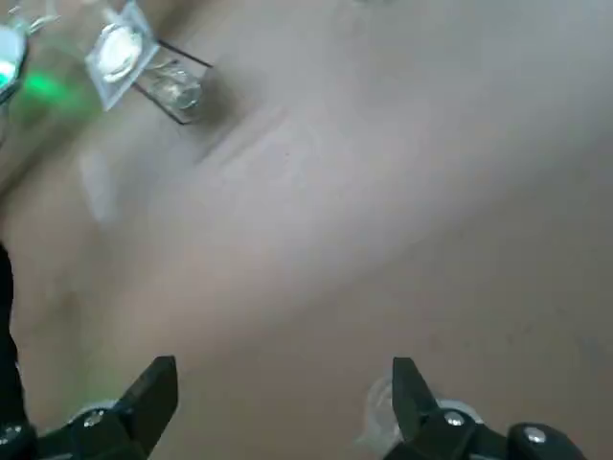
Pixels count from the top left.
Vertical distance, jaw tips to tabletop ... 313 millimeters
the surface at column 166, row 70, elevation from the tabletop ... 67 millimeters
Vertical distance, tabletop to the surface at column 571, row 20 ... 0 millimeters
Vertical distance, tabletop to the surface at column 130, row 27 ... 133 millimeters
